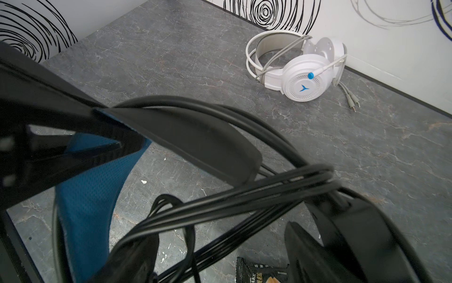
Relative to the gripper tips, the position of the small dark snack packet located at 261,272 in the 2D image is lower.
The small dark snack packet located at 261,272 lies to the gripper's right.
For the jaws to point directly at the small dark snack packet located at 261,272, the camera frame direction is down.
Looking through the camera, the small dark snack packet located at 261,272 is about 0.229 meters away.
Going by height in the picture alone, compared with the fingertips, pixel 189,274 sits lower.
